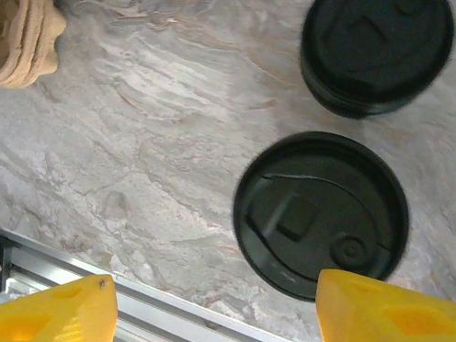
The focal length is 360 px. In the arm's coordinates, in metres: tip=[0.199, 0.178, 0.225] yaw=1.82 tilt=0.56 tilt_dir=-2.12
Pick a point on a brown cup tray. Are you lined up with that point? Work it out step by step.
Brown cup tray: at (1, 11)
Spot straight below the gripper: (287, 217)
Error right in the image: about -0.306 m
Error up in the image: about 0.171 m
Image right, in the arm's axes = (cos(yaw), sin(yaw)) = (cos(1.82), sin(1.82)) = (-0.247, 0.969)
Image up, in the arm's axes = (-sin(yaw), cos(yaw)) = (-0.969, -0.247)
Move = error right * image right + error up * image up = -0.306 * (-0.247, 0.969) + 0.171 * (-0.969, -0.247) = (-0.090, -0.339) m
Target = tip + move = (0.199, 0.178) + (-0.090, -0.339) = (0.109, -0.161) m
Length of the move = sqrt((-0.090)^2 + (-0.339)^2) = 0.351 m
Lined up (within 0.02 m)? 0.351 >= 0.02, so no
